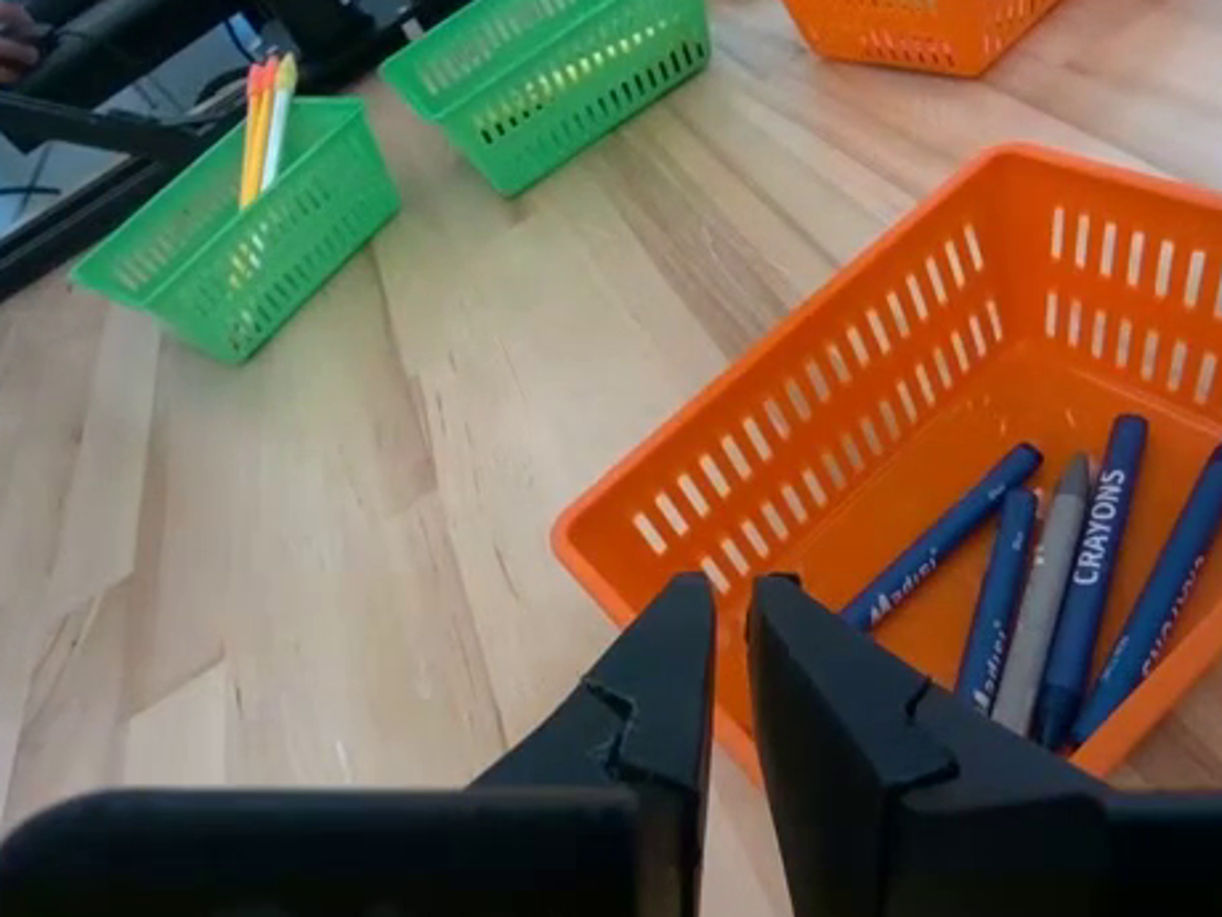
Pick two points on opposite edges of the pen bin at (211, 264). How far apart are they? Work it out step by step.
Actual span ≈ 13.8 cm
Edge pixels: (157, 316), (367, 128)
Apparent span = √((367 - 157)² + (316 - 128)²) = 282 px
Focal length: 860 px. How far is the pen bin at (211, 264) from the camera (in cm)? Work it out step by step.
Distance from the camera = focal length · actual span / apparent span = 860 · 13.8 / 282 = 42.1 cm
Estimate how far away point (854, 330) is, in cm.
21.5
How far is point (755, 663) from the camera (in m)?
0.102
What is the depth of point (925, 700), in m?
0.071
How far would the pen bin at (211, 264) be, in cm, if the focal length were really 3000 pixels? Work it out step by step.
Distance from the camera = focal length · actual span / apparent span = 3000 · 13.8 / 282 = 146.8 cm
